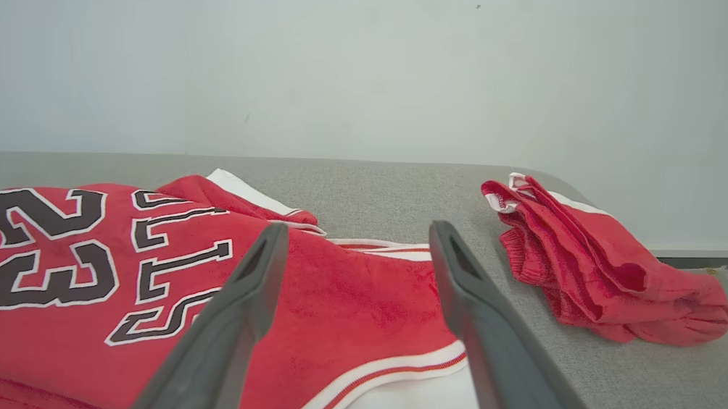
> Tell me the distance from the camera to the point at (290, 64). In centimetres, please.
59.7 centimeters
> Can you tell how far the point at (485, 82) is from the camera? In centimetres, please.
62.2 centimeters
> Distance of the point at (389, 128) from the lens? In centimetres, please.
65.3 centimeters
> Quick check: how far is the point at (485, 82) from the point at (290, 64)? In centimetres, please.
33.5 centimeters
> Range to the point at (359, 96)? In centimetres, please.
62.6 centimeters
> Please tell me whether the point at (91, 221) or the point at (402, 176) is farther from the camera.
the point at (402, 176)
> how far is it the point at (389, 128) to the point at (91, 221)
In centimetres, please.
50.1 centimeters
